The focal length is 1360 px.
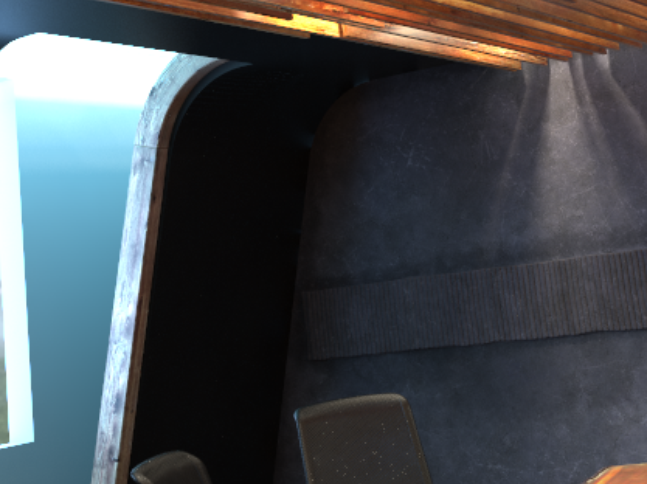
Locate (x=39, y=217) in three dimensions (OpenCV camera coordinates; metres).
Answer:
(-1.82, -0.16, 8.93)

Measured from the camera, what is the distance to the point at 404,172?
29.9 feet

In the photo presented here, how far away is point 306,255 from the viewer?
31.3ft

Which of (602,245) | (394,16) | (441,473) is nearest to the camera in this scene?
(394,16)

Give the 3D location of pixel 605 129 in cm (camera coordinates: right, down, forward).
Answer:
(173, -67, 837)

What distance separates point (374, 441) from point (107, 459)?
7.86 feet

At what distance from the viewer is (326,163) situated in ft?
31.0

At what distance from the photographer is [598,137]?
840cm

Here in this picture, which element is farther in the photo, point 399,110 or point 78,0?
point 399,110

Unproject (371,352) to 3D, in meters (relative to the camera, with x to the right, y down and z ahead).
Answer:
(0.32, 0.70, 9.27)

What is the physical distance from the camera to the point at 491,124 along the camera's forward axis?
8771 mm

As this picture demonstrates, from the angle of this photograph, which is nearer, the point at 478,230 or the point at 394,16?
the point at 394,16

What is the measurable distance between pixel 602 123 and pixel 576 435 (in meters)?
1.86

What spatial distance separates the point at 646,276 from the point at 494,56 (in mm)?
1571

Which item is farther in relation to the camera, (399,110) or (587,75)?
(399,110)

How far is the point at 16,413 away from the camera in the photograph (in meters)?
8.82

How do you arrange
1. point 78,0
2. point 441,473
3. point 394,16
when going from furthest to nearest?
point 441,473 → point 394,16 → point 78,0

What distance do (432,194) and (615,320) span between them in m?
1.43

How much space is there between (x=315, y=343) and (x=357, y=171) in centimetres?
118

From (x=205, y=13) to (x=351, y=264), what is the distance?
12.3 ft

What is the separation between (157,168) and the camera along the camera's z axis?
8149 mm

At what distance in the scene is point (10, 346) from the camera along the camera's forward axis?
29.0ft

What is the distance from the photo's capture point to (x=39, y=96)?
9025 millimetres
